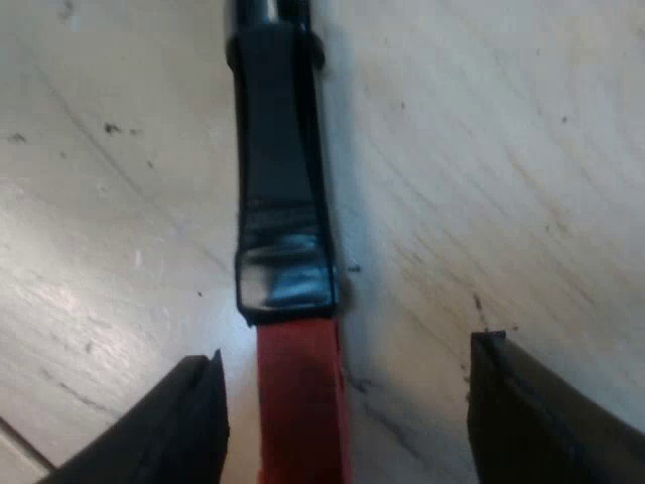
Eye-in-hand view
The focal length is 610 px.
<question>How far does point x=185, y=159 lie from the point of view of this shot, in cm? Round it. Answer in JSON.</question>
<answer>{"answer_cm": 18}</answer>
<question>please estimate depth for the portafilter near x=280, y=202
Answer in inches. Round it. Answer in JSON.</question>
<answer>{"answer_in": 6}</answer>
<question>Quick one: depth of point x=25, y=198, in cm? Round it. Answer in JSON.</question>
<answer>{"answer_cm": 18}</answer>
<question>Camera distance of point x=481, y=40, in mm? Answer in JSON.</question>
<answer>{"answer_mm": 185}</answer>
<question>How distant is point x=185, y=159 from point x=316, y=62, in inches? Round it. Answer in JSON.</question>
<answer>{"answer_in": 2}</answer>
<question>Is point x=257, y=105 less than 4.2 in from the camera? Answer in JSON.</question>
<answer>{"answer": false}</answer>
